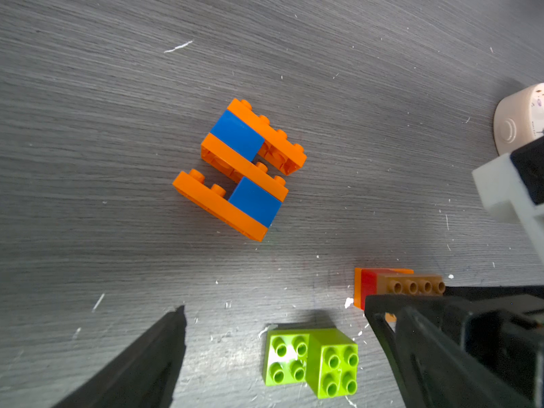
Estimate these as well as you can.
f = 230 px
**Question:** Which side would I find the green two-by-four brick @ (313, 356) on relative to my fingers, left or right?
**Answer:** right

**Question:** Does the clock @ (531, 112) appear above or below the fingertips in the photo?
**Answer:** above

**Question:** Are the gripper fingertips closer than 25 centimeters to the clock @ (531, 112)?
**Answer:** no

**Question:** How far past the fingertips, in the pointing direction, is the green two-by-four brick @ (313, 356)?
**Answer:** 3.7 centimeters

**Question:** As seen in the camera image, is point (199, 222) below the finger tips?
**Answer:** no

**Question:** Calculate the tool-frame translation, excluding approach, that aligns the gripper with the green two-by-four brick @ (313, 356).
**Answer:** right by 2.1 centimeters, then down by 8.3 centimeters

